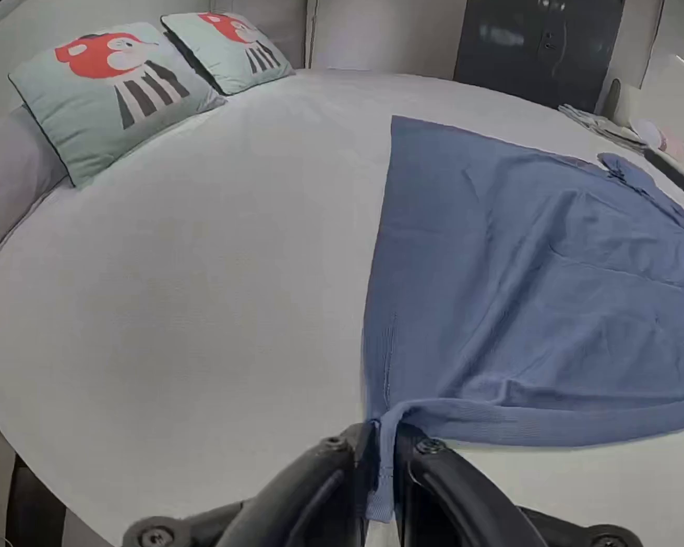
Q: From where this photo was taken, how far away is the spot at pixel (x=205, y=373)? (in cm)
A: about 14.9 cm
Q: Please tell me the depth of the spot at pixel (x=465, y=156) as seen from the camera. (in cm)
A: about 34.2 cm
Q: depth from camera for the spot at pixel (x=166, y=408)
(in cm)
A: about 13.3 cm
